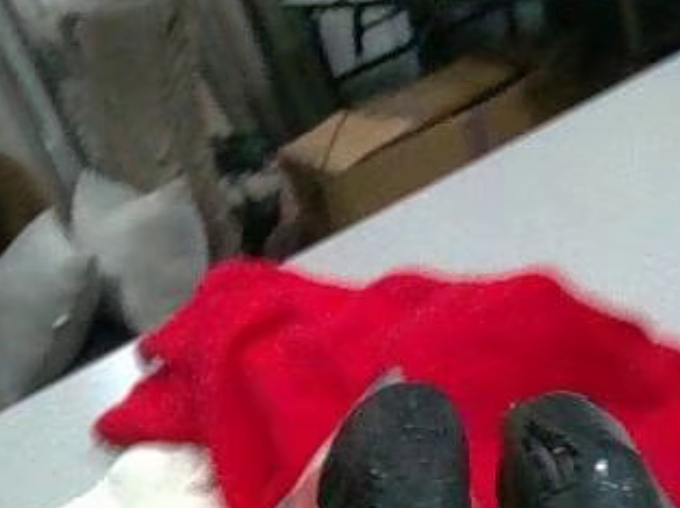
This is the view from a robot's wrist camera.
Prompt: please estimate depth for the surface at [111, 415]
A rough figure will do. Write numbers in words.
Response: five hundred five millimetres

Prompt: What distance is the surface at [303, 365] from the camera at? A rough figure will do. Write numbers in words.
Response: three hundred sixty-one millimetres

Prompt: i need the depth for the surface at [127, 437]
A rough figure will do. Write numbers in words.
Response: four hundred eighty-six millimetres

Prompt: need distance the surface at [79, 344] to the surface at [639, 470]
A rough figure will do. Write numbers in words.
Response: one thousand three hundred three millimetres

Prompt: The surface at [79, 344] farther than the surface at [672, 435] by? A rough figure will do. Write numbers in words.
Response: one thousand sixty-nine millimetres

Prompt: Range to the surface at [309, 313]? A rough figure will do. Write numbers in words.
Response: four hundred seventeen millimetres

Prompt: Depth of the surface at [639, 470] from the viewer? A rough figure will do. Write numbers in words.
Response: seventy-four millimetres

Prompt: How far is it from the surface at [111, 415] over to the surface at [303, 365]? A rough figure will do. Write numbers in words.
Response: one hundred ninety millimetres

